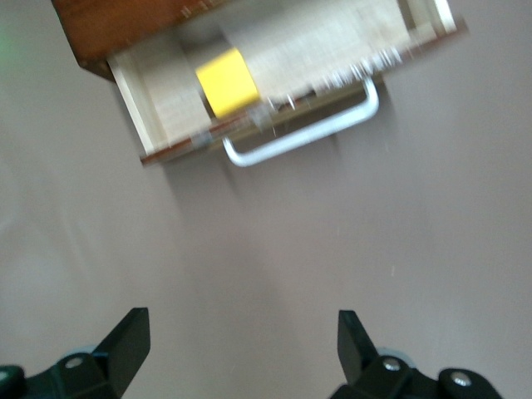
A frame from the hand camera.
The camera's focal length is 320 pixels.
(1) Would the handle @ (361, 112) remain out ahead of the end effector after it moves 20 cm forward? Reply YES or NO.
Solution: NO
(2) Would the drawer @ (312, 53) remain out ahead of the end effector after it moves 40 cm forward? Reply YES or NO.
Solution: NO
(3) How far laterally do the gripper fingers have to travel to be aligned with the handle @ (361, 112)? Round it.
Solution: 10 cm to the right
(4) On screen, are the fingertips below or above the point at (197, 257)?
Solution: below
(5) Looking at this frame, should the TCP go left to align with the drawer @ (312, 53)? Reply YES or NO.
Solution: NO
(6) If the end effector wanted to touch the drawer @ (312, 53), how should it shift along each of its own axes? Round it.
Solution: 6 cm to the right, 20 cm up and 21 cm forward
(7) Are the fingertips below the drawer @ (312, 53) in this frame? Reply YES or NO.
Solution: YES
